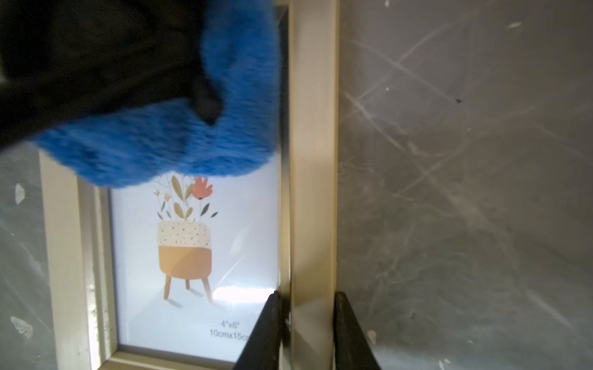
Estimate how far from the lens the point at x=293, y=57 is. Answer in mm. Maybe 83 mm.
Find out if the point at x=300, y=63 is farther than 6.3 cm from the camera Yep
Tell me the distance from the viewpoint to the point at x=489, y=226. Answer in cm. It's about 8.6 cm away.
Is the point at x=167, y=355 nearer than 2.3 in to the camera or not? Nope
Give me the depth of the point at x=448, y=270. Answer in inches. The depth is 3.6 in.
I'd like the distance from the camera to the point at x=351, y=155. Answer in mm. 94 mm or so.
